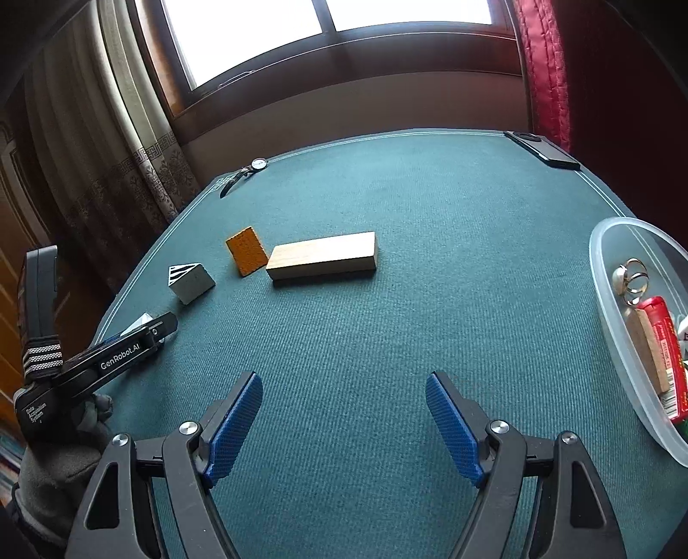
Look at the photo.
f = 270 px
sensor-to-point x=368, y=145 distance ... 40.2 centimetres
estimated 3D distance, point x=263, y=281 to point x=363, y=506 ... 18.9 centimetres
measured distance point x=422, y=373 to point x=366, y=504 ... 7.8 centimetres
greater camera distance (point x=363, y=506, point x=422, y=373) ... Point x=422, y=373
point x=366, y=328 distance from viewpoint ... 17.0 centimetres
camera range to point x=263, y=281 ... 22.5 centimetres
camera depth of point x=323, y=371 ... 15.8 centimetres
